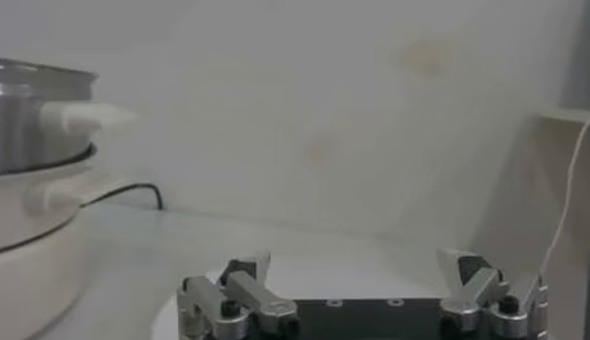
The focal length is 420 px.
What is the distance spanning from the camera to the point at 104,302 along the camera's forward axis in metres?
0.45

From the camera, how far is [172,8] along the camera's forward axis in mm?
707

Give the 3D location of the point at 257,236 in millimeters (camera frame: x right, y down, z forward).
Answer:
(-57, 103, 663)

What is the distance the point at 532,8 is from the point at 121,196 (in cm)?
76.1

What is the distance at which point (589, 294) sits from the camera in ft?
1.44

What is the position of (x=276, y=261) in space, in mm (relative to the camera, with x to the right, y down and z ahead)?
(-24, 123, 580)

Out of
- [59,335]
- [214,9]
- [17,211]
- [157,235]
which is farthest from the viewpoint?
[214,9]

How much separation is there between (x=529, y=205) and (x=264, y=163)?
47.8 centimetres

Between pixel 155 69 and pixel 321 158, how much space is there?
31.3cm

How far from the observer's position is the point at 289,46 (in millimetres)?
701

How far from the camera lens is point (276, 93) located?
2.328 feet

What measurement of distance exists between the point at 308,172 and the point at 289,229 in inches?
3.95

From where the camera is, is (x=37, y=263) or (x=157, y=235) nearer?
(x=37, y=263)

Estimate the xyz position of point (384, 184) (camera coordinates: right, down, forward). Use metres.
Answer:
(0.156, 0.025, 0.726)

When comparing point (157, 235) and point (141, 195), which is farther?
point (141, 195)

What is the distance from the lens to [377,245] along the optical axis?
0.68 m

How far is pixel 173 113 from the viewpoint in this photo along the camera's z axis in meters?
0.72

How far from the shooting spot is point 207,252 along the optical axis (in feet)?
1.94

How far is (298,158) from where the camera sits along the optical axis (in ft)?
2.37

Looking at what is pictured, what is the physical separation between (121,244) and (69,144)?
0.844 ft

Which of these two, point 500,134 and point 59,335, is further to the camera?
point 500,134

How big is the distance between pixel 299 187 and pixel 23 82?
466 mm

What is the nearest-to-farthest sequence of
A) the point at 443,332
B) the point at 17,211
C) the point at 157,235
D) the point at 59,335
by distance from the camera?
1. the point at 443,332
2. the point at 17,211
3. the point at 59,335
4. the point at 157,235
